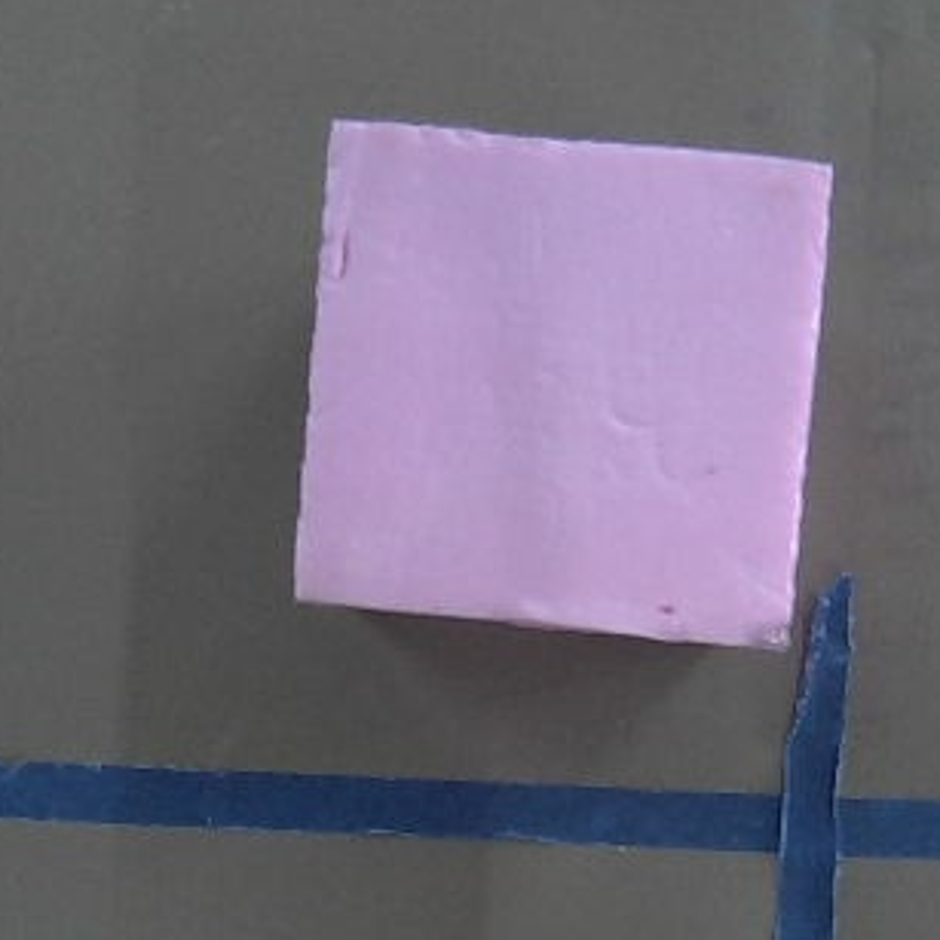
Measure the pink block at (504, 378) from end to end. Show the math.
Real span ~ 6.2 cm
Opposite edges: (313, 362), (810, 406)
Span in pixels = sqrt((810 - 313)**2 + (406 - 362)**2) = 499 px
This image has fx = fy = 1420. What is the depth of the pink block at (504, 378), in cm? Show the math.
Depth = focal length * real span / span in pixels = 1420 * 6.2 / 499 = 17.6 cm
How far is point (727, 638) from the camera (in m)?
0.176
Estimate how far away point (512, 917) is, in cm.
23.6
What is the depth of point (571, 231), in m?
0.175
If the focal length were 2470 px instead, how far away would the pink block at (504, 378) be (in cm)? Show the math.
Depth = focal length * real span / span in pixels = 2470 * 6.2 / 499 = 30.7 cm
